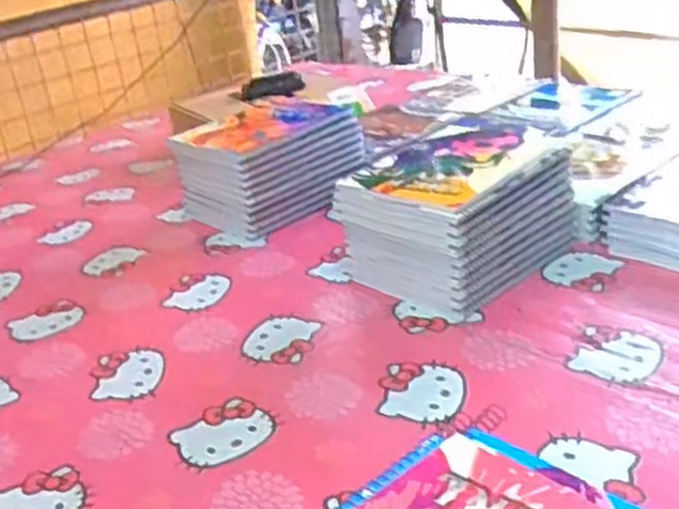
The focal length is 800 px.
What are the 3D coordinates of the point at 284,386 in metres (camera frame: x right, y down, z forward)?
(-0.048, 0.115, 0.695)

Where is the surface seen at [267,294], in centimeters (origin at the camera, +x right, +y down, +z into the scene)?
(-7.7, 4.3, 85.8)

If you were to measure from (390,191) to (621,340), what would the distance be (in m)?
0.250

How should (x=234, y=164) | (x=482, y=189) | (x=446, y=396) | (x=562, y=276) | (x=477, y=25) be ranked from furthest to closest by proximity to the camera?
(x=477, y=25), (x=234, y=164), (x=562, y=276), (x=482, y=189), (x=446, y=396)

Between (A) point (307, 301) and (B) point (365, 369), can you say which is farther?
(A) point (307, 301)

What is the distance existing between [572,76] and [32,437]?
1.510 meters

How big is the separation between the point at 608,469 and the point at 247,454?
0.873 feet

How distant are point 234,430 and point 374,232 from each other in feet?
0.843

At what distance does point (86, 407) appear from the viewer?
696mm

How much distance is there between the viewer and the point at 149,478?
0.605 m

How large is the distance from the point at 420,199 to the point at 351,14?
1.424 meters

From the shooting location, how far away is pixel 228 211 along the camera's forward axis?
995mm

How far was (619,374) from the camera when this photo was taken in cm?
65.8

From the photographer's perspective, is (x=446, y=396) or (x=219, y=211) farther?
(x=219, y=211)

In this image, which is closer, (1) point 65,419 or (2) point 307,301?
(1) point 65,419

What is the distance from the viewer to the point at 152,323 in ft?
2.721

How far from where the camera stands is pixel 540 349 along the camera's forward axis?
27.72 inches

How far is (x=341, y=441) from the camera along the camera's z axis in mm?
618

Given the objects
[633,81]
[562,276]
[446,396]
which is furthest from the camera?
[633,81]

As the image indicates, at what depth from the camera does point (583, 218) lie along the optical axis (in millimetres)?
866

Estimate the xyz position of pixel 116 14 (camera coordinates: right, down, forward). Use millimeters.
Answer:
(-460, -494, 1635)

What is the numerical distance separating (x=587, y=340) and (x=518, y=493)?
33.5cm

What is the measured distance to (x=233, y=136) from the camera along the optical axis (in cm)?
99.7
